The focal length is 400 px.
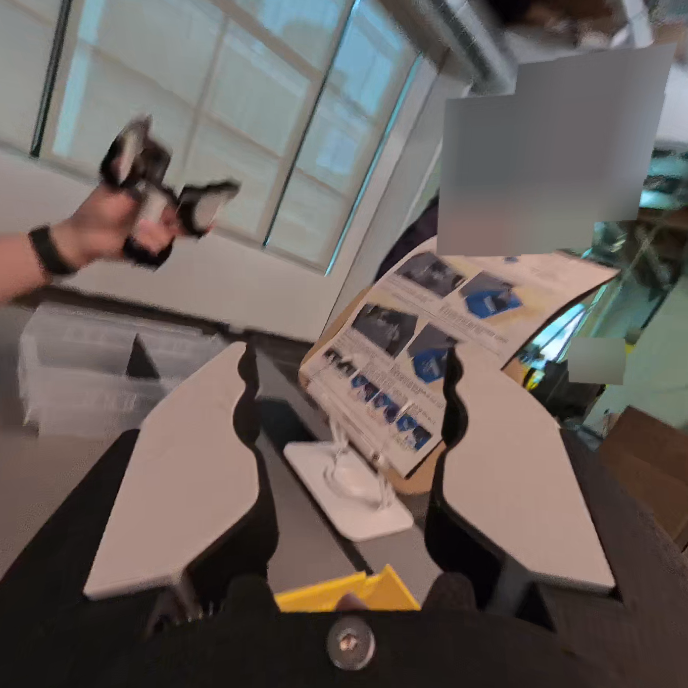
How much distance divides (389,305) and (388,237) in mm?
3201

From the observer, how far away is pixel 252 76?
2.93 metres

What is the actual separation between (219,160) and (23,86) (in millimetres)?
1103

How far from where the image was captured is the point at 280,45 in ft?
9.66

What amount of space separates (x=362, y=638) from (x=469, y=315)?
1.823ft

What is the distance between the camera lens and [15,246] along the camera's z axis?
467mm

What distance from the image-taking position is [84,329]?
2.151 feet

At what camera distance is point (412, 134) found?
3.72 metres

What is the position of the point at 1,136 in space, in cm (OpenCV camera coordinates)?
(-189.3, -114.1, 236.0)

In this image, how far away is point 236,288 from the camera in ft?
11.30

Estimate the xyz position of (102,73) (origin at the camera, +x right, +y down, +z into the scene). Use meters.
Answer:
(-1.407, -1.571, 2.490)

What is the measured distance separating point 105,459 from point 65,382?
1.589ft

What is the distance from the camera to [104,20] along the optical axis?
2404 millimetres

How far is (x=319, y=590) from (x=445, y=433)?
30.2 centimetres

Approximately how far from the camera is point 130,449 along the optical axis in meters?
0.09

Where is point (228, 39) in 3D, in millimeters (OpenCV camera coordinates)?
(-738, -1978, 2759)

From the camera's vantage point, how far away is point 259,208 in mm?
3337
